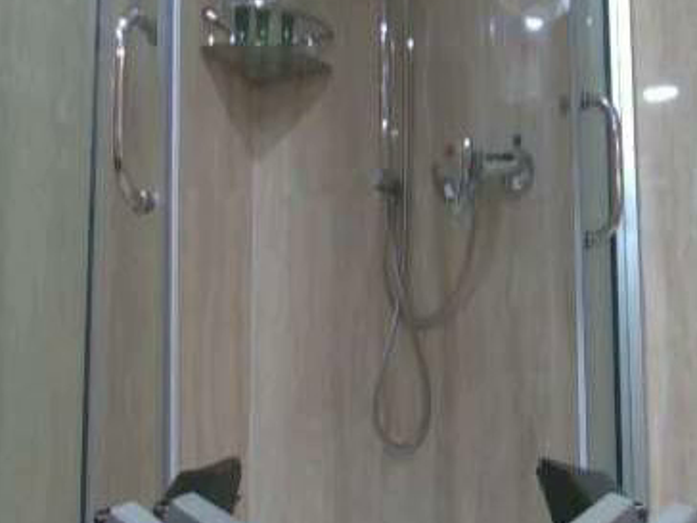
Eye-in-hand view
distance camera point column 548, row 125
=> approximately 117.3 centimetres
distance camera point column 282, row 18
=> approximately 146.9 centimetres
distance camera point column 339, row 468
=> approximately 139.4 centimetres
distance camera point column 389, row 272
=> approximately 139.0 centimetres
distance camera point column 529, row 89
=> approximately 128.3 centimetres
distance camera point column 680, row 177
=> approximately 112.7 centimetres
